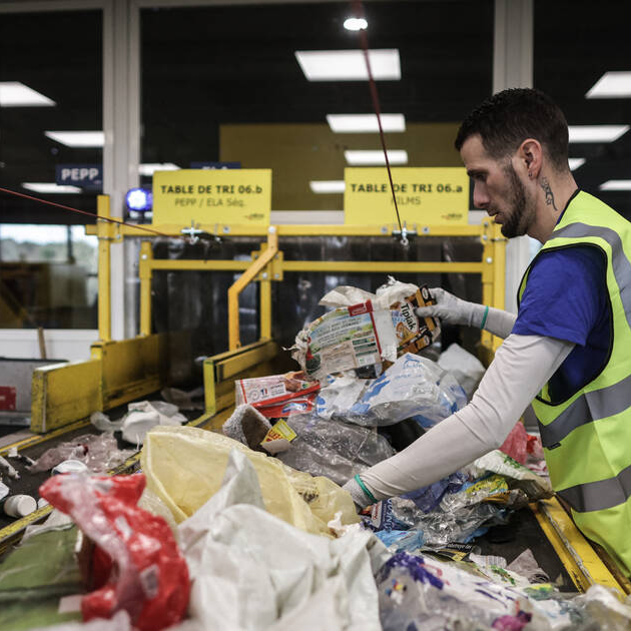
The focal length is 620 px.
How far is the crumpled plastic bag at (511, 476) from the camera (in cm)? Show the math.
Edge pixels: (473, 462), (553, 494)
Actual size ~ 25.7 cm
Size in the image = sqrt((553 - 473)**2 + (494 - 462)**2) = 86 px
Depth = focal length * actual size / size in the image = 620 * 25.7 / 86 = 185.3 cm
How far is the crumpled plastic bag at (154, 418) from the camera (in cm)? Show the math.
Edge pixels: (121, 434), (177, 407)
Actual size ~ 27.9 cm
Size in the image = sqrt((177 - 121)**2 + (434 - 407)**2) = 62 px
Depth = focal length * actual size / size in the image = 620 * 27.9 / 62 = 279.0 cm
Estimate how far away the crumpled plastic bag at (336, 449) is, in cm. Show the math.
Edge pixels: (288, 425), (394, 452)
Actual size ~ 33.1 cm
Size in the image = sqrt((394 - 288)**2 + (452 - 425)**2) = 109 px
Depth = focal length * actual size / size in the image = 620 * 33.1 / 109 = 188.3 cm
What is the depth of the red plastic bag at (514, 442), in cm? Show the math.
Edge pixels: (522, 421), (502, 452)
Actual size ~ 14.3 cm
Size in the image = sqrt((522 - 502)**2 + (452 - 421)**2) = 37 px
Depth = focal length * actual size / size in the image = 620 * 14.3 / 37 = 239.6 cm
